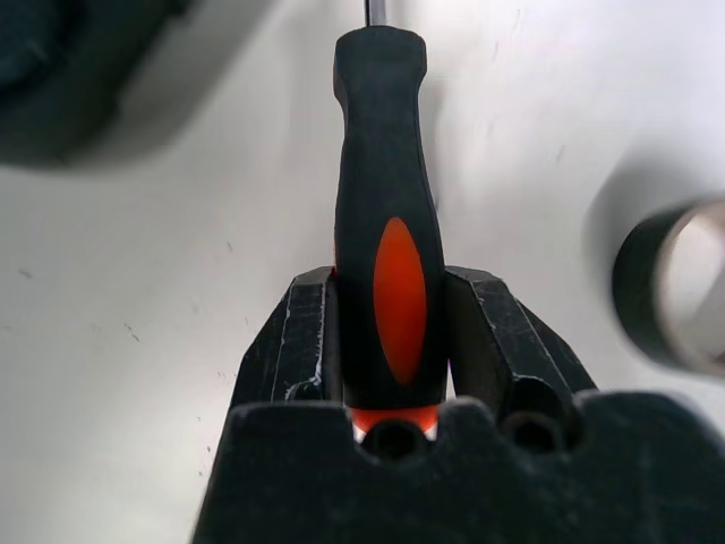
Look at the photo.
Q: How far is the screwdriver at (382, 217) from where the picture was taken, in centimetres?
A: roughly 9.7 centimetres
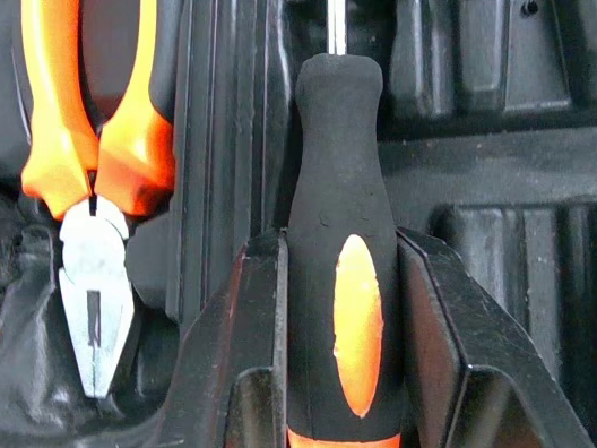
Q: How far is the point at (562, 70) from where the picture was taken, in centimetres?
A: roughly 9.3 centimetres
